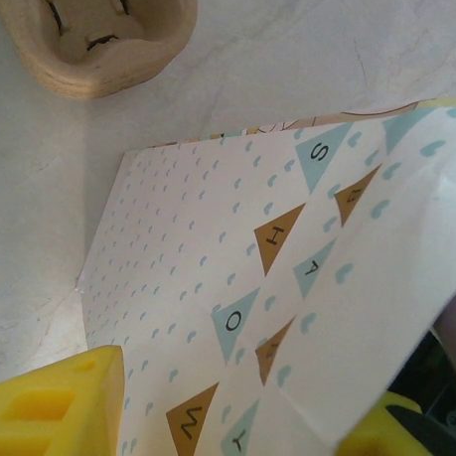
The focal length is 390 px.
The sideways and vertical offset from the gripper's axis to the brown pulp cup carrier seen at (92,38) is 5.2 centimetres left and 6.7 centimetres up.
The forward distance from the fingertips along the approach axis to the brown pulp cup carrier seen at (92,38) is 20.3 centimetres.
